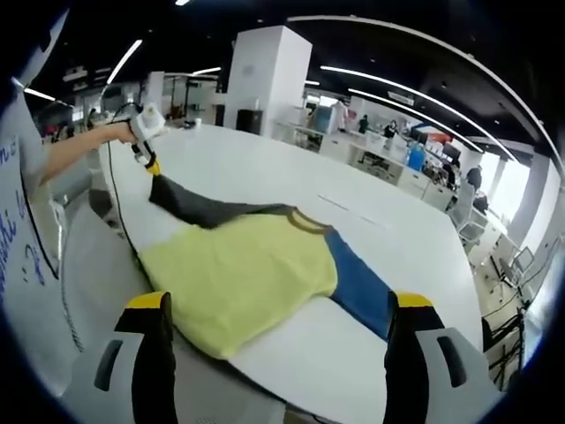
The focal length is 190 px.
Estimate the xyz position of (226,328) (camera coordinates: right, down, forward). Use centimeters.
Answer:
(-7.8, 17.0, 23.0)

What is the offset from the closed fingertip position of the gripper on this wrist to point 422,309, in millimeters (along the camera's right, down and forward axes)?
(66, -3, -59)

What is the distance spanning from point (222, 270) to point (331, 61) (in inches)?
215.19

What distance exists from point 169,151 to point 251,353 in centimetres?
102.4

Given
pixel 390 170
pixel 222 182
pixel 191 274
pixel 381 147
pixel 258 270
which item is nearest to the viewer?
pixel 191 274

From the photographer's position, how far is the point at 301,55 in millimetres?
2470

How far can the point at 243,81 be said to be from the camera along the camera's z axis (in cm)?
262.0

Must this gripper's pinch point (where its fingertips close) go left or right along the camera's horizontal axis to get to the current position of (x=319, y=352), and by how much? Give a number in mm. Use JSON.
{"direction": "right", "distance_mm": 50}

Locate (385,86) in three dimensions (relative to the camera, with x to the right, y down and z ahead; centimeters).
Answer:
(327.4, -390.4, 408.3)

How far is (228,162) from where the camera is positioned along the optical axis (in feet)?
2.69

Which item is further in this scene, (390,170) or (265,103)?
(390,170)

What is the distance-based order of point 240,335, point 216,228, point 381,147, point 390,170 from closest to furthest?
point 240,335 < point 216,228 < point 381,147 < point 390,170

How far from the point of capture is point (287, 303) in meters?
0.29

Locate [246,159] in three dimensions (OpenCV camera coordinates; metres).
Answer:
(-0.160, -0.263, 0.889)

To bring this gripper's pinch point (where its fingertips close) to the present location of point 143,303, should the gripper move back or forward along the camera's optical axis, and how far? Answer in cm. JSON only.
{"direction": "back", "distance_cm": 5.3}

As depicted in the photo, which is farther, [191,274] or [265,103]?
[265,103]

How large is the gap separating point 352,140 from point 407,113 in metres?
4.73

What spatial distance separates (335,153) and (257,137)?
4.537ft

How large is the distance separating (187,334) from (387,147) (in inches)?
104.82

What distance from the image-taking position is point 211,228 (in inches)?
16.65

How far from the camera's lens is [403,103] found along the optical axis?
4.55 m

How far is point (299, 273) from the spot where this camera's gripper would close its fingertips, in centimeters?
23.5

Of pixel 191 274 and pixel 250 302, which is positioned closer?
pixel 250 302

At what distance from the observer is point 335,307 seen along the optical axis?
0.30 m

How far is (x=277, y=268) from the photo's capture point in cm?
36.0

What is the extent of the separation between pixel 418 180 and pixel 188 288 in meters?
2.50

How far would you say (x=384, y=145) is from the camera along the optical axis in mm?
2095
